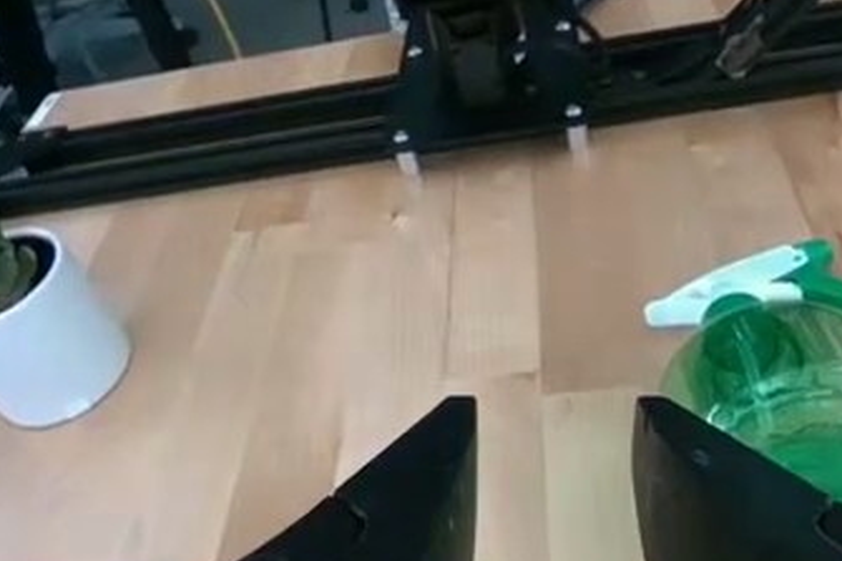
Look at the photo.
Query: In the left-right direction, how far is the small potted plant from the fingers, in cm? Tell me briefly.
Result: 22.5 cm left to line up with the small potted plant.
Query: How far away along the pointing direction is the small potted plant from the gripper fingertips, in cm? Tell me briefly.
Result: Approx. 24.8 cm.
